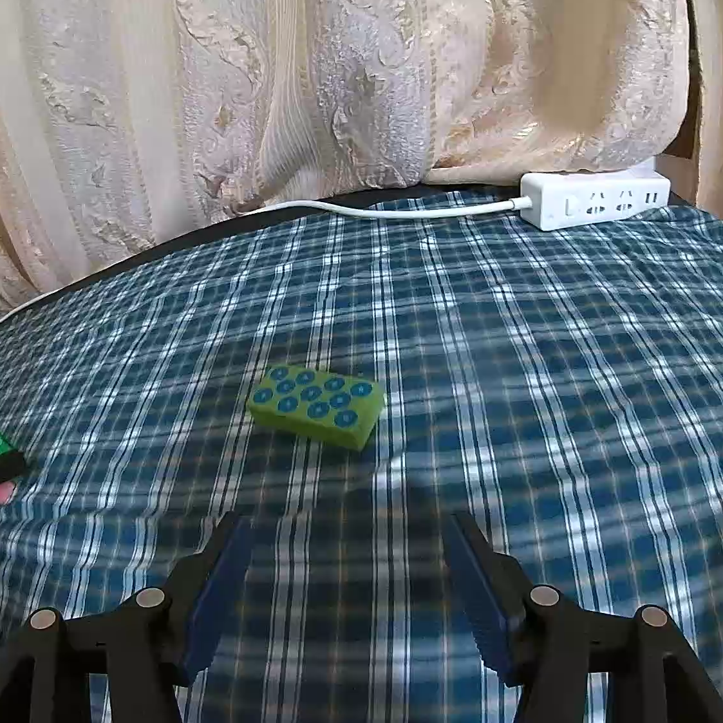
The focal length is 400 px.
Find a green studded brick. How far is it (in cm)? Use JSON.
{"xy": [319, 405], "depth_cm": 17.9}
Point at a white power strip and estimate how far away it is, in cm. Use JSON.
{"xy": [596, 201], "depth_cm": 25.8}
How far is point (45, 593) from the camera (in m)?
0.151
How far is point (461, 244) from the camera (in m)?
0.277
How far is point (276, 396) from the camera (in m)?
0.188
